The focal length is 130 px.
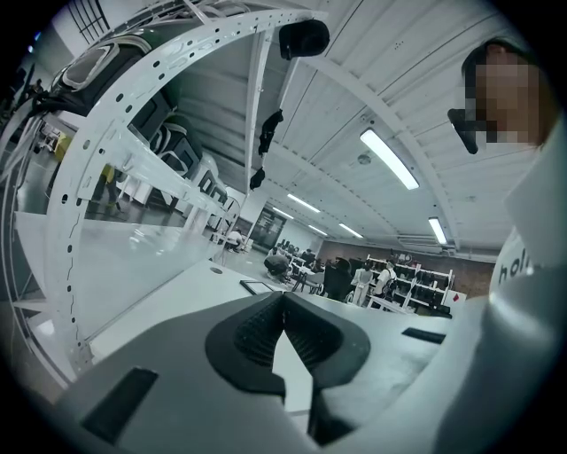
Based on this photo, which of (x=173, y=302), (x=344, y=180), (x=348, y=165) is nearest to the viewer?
(x=173, y=302)

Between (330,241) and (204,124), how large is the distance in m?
5.327

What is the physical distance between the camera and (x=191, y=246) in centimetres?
108.0

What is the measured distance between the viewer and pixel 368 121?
131.8 centimetres

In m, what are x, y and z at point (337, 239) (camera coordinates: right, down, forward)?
(2.210, 0.513, 4.994)

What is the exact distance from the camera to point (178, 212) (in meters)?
3.934

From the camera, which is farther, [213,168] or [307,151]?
[307,151]

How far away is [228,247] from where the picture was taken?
421.5cm

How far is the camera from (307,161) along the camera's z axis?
2.788 m

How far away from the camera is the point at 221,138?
0.742 metres

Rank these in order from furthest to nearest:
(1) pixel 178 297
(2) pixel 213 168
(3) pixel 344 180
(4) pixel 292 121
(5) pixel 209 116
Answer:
(3) pixel 344 180 → (4) pixel 292 121 → (2) pixel 213 168 → (5) pixel 209 116 → (1) pixel 178 297

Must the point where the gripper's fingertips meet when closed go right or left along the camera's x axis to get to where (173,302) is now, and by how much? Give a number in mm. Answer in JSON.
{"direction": "left", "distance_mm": 255}

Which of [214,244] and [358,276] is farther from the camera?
[358,276]

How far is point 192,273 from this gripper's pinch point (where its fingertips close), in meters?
0.450

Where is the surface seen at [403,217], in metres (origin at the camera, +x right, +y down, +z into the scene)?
(3.179, -0.238, 2.771)

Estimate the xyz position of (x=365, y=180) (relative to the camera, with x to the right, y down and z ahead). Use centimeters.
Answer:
(173.9, -96.3, 242.7)

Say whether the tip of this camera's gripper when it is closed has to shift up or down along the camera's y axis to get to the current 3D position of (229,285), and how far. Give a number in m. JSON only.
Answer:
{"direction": "down", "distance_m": 0.171}

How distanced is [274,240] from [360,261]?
10.465ft

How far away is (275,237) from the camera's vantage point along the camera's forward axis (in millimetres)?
4663

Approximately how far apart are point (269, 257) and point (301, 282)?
1.125 meters

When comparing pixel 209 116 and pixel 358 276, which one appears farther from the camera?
pixel 358 276

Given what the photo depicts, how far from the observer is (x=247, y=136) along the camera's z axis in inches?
23.02

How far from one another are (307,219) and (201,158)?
4.269 meters

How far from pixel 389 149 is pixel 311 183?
7.792ft

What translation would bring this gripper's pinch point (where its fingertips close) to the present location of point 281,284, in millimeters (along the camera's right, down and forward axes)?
(-16, 1459, 3243)

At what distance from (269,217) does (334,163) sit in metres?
2.882

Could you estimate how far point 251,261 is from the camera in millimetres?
4277
